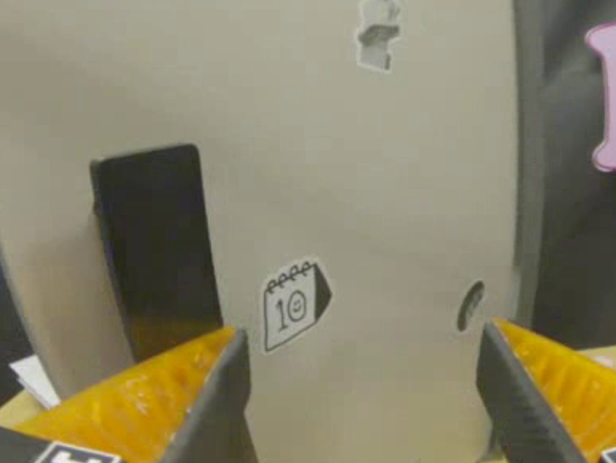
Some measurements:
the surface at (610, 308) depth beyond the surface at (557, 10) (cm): 19.1
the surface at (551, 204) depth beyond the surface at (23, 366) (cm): 17.4
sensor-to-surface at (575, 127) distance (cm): 84.8
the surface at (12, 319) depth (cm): 105.2
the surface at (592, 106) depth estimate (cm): 82.3
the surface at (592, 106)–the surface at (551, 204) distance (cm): 22.9
